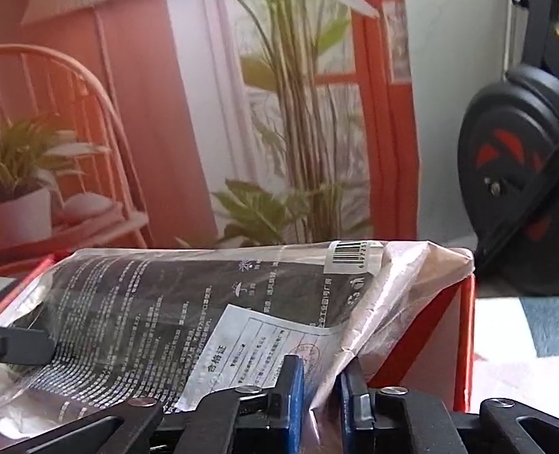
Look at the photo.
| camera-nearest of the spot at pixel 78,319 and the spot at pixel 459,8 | The spot at pixel 78,319. |
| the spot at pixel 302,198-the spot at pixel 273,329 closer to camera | The spot at pixel 273,329. |
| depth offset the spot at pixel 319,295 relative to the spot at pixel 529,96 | -69 centimeters. |
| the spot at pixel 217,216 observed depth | 85 centimeters. |
